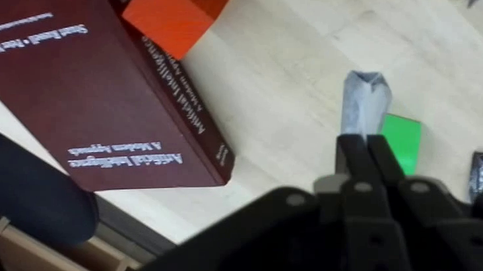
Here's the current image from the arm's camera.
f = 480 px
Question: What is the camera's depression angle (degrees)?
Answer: 41 degrees

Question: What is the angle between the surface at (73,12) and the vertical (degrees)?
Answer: 88 degrees

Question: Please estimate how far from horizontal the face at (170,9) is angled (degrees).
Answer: 3 degrees

